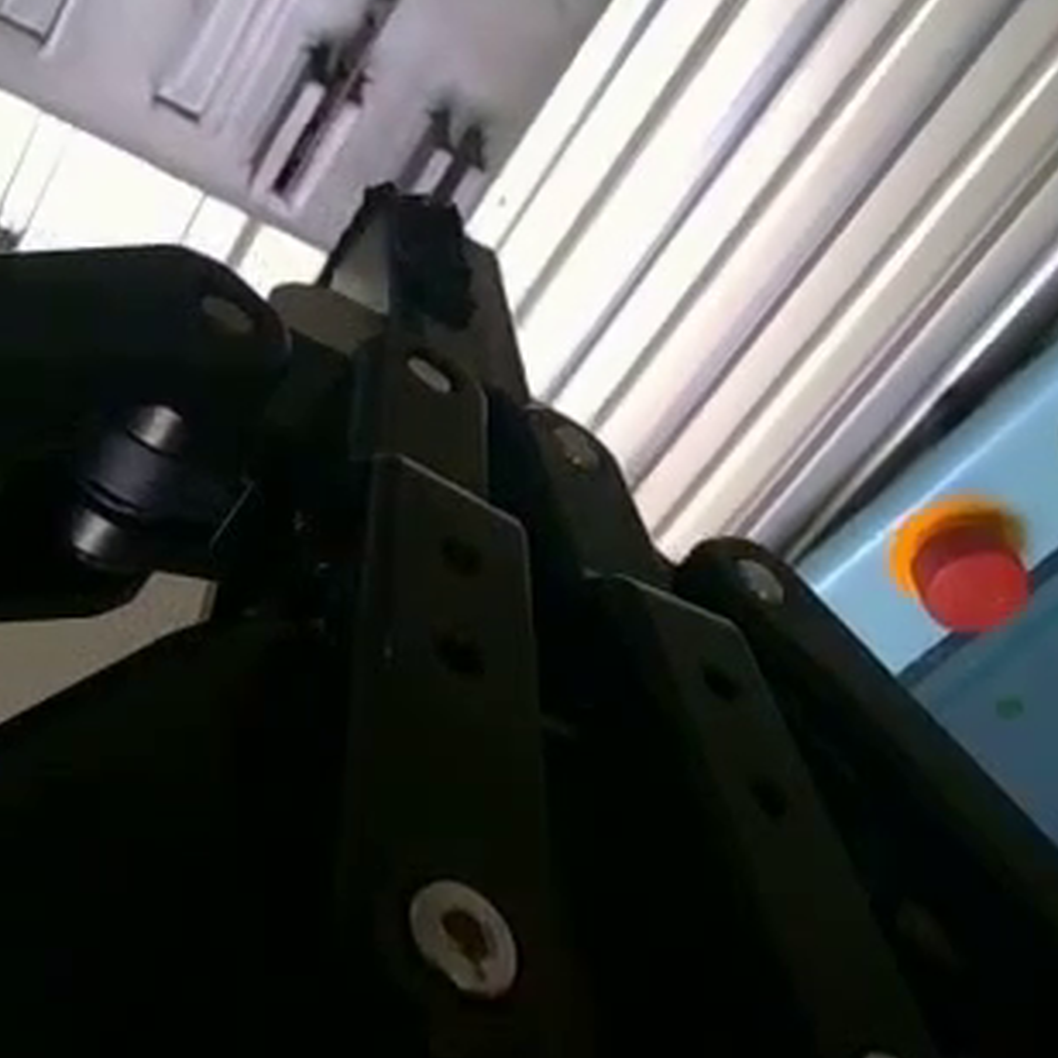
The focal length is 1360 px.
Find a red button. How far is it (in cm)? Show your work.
Pixel: (973, 582)
Endpoints: (949, 524), (990, 626)
Span in the image = sqrt((990 - 949)^2 + (626 - 524)^2) = 110 px
True span ≈ 3.0 cm
Depth = focal length * true span / span in the image = 1360 * 3.0 / 110 = 37.1 cm
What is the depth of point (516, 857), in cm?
7.0
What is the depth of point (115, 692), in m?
0.079
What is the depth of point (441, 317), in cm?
14.0
